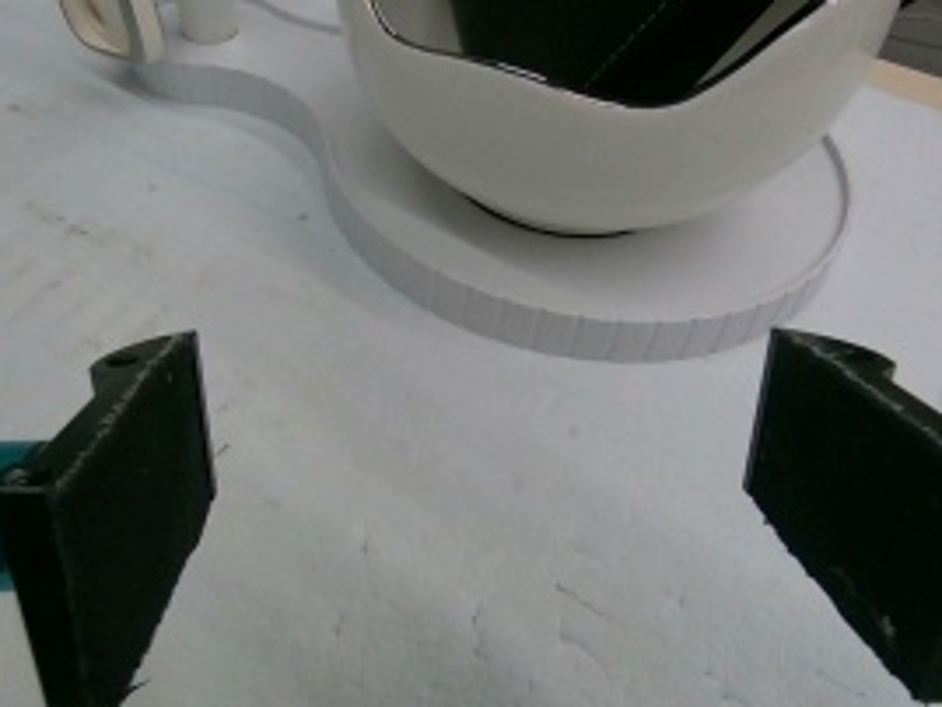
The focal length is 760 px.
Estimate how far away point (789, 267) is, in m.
0.21
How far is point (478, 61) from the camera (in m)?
0.15
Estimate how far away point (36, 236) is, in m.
0.22
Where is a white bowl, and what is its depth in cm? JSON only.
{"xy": [583, 166], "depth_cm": 16.5}
